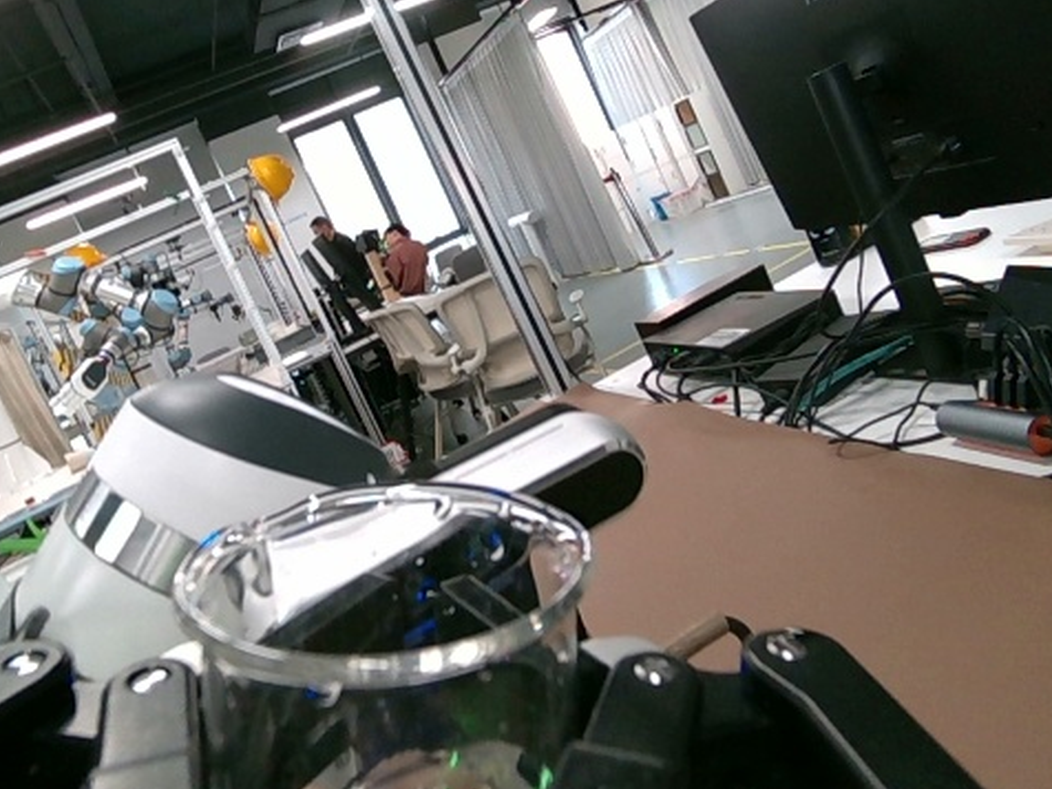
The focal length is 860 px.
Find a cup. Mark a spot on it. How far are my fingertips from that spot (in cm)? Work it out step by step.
Where the fingertips would meet: pixel (423, 589), depth ~ 16.4 cm
Cup: pixel (383, 628), depth ~ 12.5 cm
Ahead = object depth - fingertip depth = 12.5 - 16.4 = -3.9 cm
Right of the fingertips ~ -0.3 cm
Down from the fingertips ~ -0.8 cm
Distance = sqrt(ahead**2 + right**2 + down**2) = sqrt((-3.9)**2 + (-0.3)**2 + (-0.8)**2) = 4.0 cm
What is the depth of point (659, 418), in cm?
107.4
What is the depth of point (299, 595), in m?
0.125
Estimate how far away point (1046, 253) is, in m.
1.050
